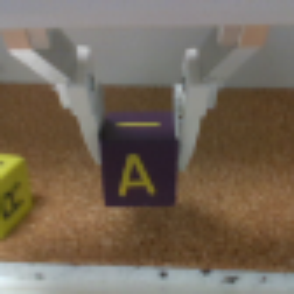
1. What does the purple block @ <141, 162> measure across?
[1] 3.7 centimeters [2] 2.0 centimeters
1
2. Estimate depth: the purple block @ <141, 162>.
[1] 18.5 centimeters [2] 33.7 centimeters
1
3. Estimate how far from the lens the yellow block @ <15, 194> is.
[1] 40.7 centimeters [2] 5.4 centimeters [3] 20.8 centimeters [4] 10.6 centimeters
3
